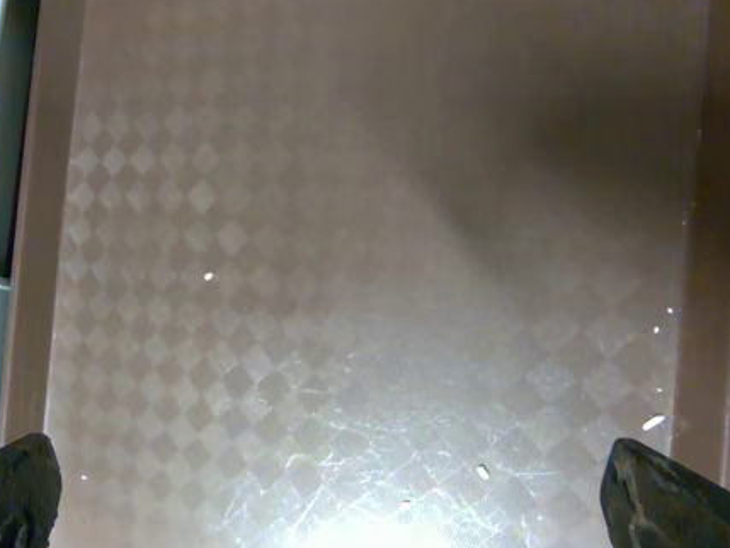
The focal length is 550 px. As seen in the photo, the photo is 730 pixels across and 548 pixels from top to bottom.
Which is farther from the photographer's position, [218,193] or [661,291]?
[218,193]

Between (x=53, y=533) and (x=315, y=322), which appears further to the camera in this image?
(x=53, y=533)

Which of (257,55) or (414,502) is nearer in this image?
(414,502)

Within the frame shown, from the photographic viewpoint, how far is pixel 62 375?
0.857ft

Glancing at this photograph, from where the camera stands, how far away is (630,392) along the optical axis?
18.9cm

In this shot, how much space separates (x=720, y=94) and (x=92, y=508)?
0.30 metres

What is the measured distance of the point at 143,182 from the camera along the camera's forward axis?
25.3cm

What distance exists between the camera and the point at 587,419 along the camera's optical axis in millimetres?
192

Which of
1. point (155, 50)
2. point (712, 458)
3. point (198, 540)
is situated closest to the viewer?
point (712, 458)

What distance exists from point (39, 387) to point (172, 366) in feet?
0.26

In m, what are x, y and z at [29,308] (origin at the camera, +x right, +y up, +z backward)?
(-0.166, -0.017, -0.260)

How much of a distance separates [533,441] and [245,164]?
6.26 inches

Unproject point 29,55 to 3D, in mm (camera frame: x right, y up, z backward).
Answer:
(-166, 109, -262)

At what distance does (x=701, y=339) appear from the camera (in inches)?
7.26

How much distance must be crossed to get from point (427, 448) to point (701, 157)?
0.446 feet

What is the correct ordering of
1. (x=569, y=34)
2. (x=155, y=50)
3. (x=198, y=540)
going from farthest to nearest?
(x=155, y=50), (x=198, y=540), (x=569, y=34)

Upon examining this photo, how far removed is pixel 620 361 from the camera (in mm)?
191

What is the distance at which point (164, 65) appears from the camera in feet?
0.83

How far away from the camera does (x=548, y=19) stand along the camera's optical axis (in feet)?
0.67

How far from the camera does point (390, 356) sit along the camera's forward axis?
8.43 inches

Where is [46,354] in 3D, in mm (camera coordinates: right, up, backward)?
(-159, -40, -263)

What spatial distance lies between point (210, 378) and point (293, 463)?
52 millimetres

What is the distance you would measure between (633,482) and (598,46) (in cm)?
16.2
